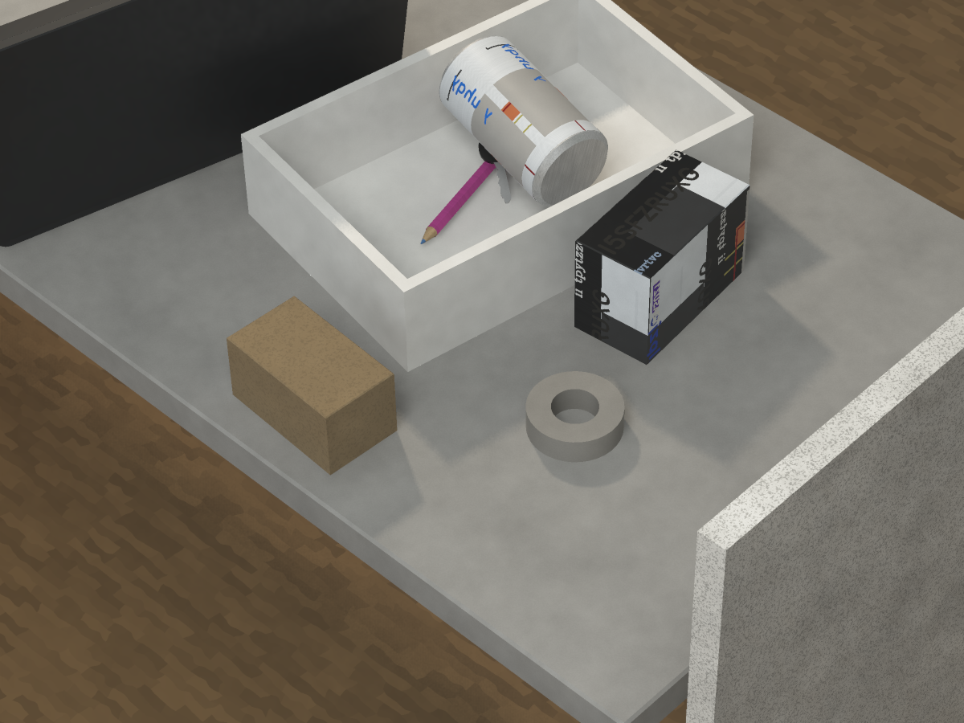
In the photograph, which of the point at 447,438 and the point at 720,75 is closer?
the point at 447,438

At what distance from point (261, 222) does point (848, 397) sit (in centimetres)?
44.0

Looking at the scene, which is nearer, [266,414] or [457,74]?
[266,414]

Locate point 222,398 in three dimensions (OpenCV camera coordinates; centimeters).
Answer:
(-17.4, 2.5, 186.9)

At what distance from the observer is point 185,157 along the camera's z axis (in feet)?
6.595

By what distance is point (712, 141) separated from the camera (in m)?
1.941

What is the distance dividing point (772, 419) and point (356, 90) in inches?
15.29

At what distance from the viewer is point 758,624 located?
154.9cm

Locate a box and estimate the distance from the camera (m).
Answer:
(660,256), 1.841 m

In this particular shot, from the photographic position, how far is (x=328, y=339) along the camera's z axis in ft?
5.999

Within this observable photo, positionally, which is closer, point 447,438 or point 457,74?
point 447,438

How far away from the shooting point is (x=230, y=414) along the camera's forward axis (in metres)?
1.858

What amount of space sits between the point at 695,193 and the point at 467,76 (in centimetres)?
19.6

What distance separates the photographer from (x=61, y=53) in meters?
1.842

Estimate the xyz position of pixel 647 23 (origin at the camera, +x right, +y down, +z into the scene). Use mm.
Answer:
(218, -444, 3646)

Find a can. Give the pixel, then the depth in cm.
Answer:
[523, 120], 193.7 cm

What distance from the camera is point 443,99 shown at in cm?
199.3

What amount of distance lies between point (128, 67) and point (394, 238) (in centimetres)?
22.7

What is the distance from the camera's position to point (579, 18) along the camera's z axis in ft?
6.816
